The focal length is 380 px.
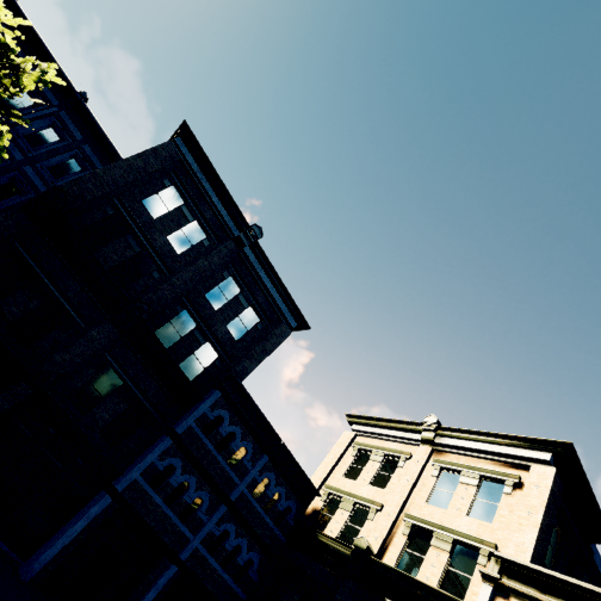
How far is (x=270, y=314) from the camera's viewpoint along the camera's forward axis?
20.0 m

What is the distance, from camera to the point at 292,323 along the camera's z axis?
2049cm

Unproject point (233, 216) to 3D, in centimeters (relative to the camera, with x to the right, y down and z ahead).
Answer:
(-339, -410, 1889)

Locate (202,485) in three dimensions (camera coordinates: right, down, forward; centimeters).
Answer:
(-421, 786, 1565)

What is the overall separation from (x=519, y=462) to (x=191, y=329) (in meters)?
14.9

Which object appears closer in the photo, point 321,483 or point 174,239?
point 174,239

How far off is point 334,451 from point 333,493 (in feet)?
9.47

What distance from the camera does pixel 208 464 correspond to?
16.0 meters

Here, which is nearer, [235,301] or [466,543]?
[466,543]

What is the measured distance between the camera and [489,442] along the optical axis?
16851 millimetres

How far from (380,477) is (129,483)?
460 inches

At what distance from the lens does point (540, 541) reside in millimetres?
12930

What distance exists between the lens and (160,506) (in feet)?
47.4

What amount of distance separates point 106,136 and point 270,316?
12.3 meters

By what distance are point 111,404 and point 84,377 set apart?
4.91ft

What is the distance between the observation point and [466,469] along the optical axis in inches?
651

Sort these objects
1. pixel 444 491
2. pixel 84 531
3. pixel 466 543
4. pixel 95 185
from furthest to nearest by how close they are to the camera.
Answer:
pixel 444 491, pixel 95 185, pixel 466 543, pixel 84 531

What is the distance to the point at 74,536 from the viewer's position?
1244 cm

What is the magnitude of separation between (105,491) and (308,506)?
981 centimetres

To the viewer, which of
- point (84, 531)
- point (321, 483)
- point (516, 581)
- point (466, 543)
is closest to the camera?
point (516, 581)

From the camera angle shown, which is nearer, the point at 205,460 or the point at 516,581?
the point at 516,581

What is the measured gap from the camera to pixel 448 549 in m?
14.0

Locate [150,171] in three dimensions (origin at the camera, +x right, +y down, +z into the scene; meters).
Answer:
(-6.60, -5.62, 16.72)
